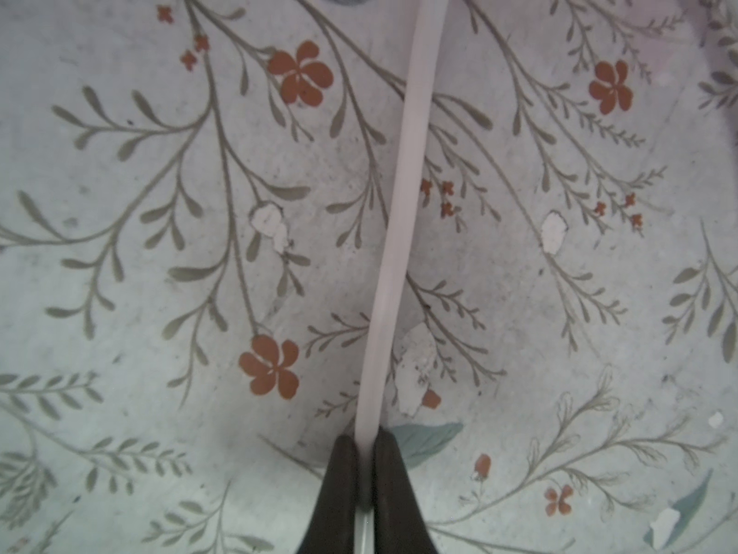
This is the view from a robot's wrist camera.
The point at [213, 82] lies at roughly 7.8 cm from the camera.
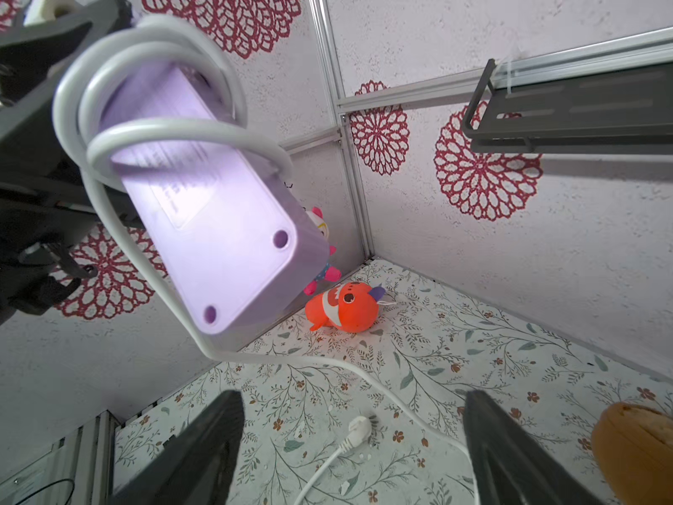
The point at [149, 354] lies at roughly 66.0 cm from the camera.
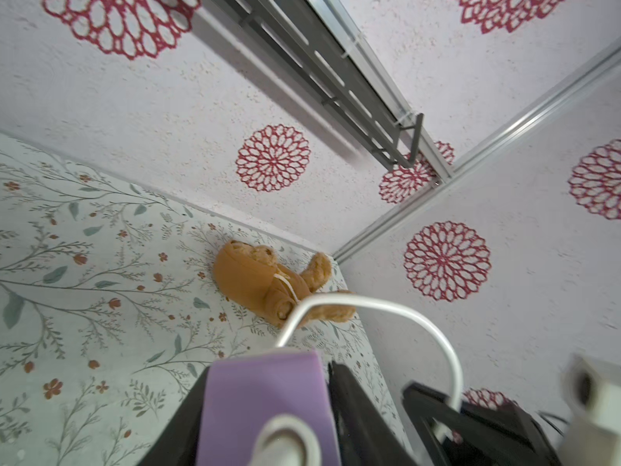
The strip seen at [266, 387] lies at roughly 7.3 cm from the camera.
